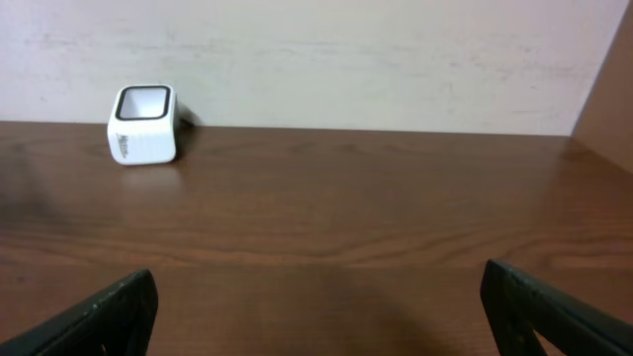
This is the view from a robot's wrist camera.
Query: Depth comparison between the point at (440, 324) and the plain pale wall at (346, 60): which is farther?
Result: Of the point at (440, 324) and the plain pale wall at (346, 60), the more remote from the camera is the plain pale wall at (346, 60).
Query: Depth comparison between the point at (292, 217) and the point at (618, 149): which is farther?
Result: Of the point at (292, 217) and the point at (618, 149), the more remote from the camera is the point at (618, 149).
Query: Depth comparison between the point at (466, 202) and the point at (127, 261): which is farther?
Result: Of the point at (466, 202) and the point at (127, 261), the more remote from the camera is the point at (466, 202).
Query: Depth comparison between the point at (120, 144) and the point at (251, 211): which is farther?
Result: Of the point at (120, 144) and the point at (251, 211), the more remote from the camera is the point at (120, 144).
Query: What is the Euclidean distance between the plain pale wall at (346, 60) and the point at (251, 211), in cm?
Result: The plain pale wall at (346, 60) and the point at (251, 211) sit about 31.9 cm from each other.
